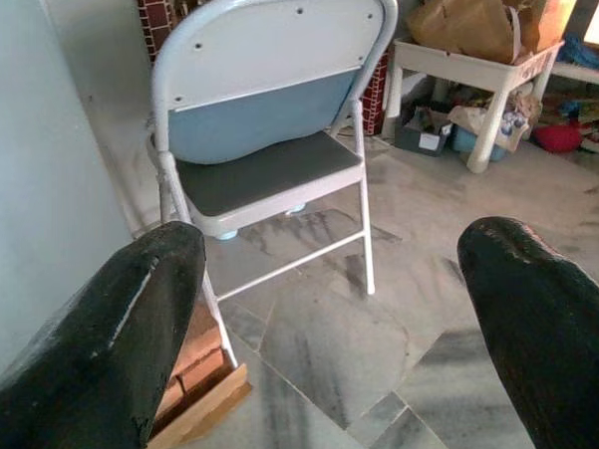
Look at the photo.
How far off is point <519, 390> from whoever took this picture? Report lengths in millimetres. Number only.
77

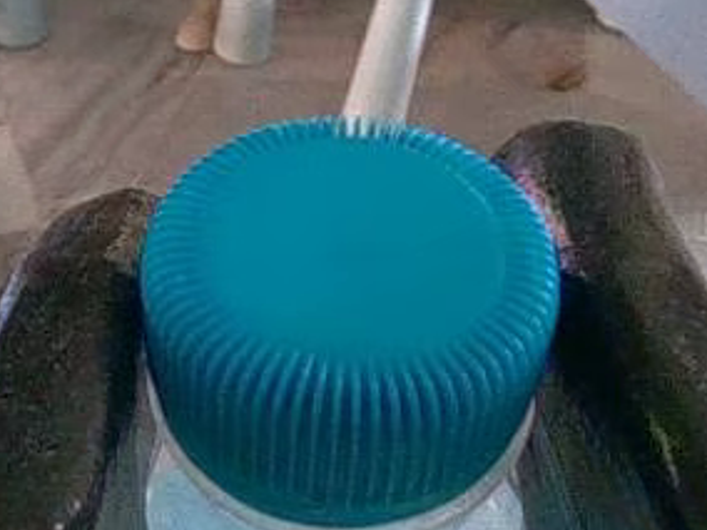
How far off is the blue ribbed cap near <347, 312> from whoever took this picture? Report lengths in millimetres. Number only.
70

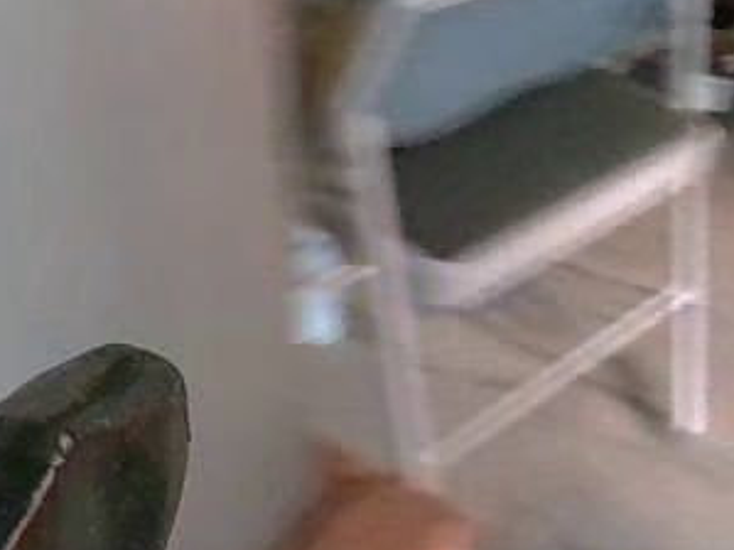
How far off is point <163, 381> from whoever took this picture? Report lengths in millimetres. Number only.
99

